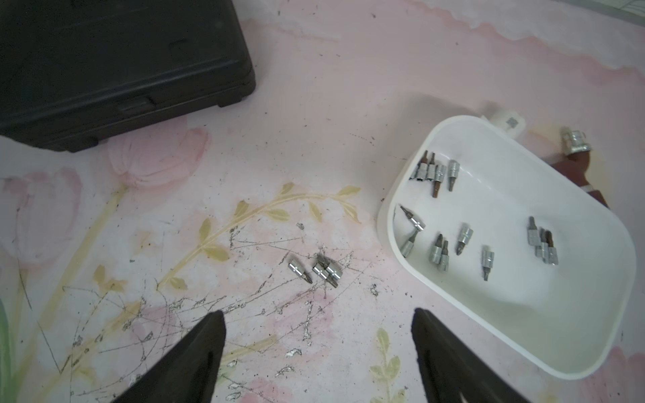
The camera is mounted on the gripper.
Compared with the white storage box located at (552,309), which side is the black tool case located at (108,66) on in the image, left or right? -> left
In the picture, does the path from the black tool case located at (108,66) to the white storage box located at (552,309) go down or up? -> down
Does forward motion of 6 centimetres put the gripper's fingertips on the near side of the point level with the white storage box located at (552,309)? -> yes
